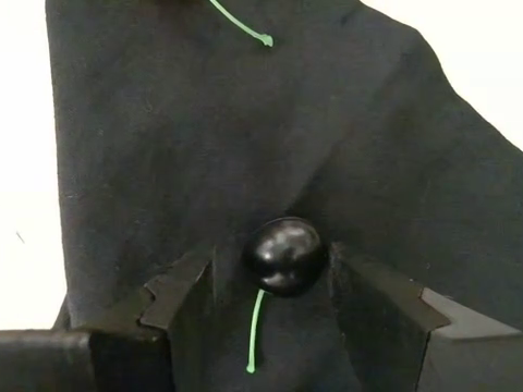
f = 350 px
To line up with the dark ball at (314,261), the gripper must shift right.
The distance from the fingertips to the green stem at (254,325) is 27 mm.
